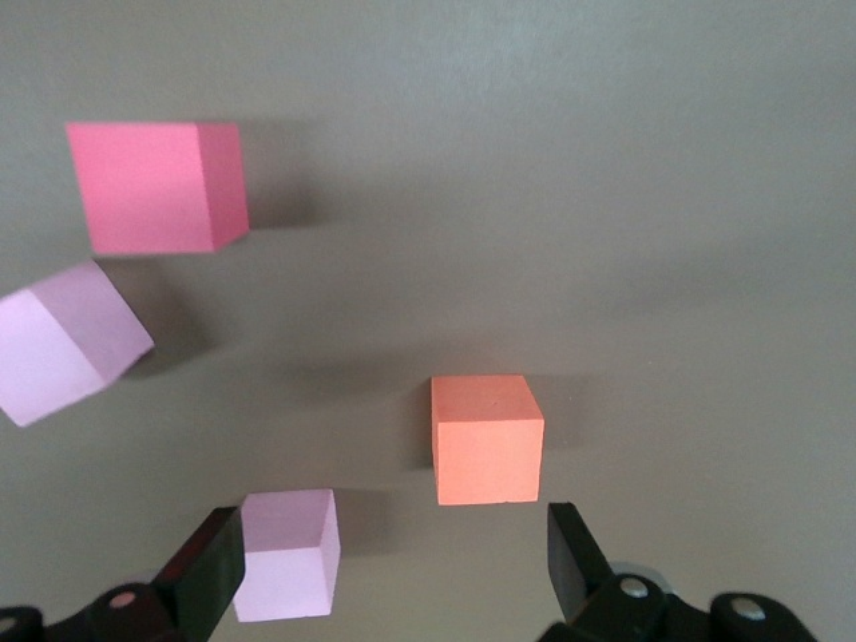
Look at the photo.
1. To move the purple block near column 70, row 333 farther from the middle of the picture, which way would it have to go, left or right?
left
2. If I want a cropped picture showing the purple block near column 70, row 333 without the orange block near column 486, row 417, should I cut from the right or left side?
right
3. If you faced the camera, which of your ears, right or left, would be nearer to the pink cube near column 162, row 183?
right
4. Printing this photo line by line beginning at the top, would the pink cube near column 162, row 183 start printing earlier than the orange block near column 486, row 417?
yes
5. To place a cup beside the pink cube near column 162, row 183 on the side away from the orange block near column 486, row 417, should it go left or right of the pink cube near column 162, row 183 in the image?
left
